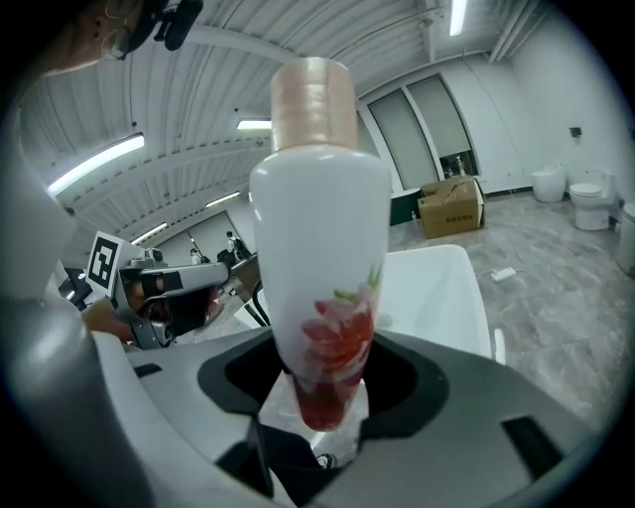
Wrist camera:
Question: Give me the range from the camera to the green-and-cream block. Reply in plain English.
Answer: I can't spot any green-and-cream block.

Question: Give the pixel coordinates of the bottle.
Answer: (319,258)

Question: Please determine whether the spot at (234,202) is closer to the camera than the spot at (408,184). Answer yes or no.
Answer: No.

